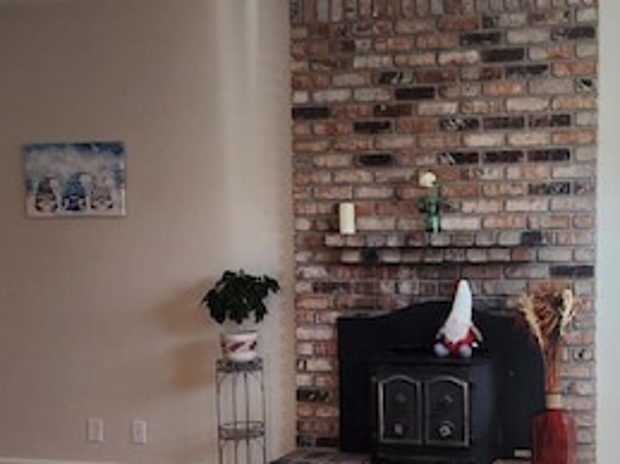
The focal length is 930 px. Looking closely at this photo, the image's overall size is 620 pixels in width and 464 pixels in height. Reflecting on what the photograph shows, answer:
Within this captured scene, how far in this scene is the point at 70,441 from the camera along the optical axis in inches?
210

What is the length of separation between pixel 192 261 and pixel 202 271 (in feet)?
0.25

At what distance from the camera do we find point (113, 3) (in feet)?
17.3

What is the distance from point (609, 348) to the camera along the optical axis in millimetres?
4225

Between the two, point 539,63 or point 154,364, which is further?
point 154,364

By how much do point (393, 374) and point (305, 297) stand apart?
729 millimetres

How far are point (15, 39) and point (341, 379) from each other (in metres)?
2.62

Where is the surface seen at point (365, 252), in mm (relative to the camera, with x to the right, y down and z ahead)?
(281, 104, 4639)

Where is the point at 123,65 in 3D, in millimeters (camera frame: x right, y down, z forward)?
(-967, -874, 5262)

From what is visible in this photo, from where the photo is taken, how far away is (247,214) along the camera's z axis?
498cm

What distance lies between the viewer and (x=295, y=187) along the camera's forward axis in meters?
4.83

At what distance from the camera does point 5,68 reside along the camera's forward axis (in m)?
5.53

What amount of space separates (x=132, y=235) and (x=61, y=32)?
1170 mm

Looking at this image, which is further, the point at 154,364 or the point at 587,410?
the point at 154,364

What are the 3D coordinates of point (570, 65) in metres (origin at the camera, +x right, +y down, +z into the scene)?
(1.22, -0.78, 4.30)

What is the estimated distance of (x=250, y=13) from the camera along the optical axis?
16.4ft

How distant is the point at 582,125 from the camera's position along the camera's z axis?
14.0 feet

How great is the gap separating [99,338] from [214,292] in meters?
0.91

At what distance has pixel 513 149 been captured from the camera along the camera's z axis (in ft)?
14.4

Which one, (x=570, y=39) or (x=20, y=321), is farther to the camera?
(x=20, y=321)

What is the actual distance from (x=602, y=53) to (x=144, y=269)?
8.63 ft
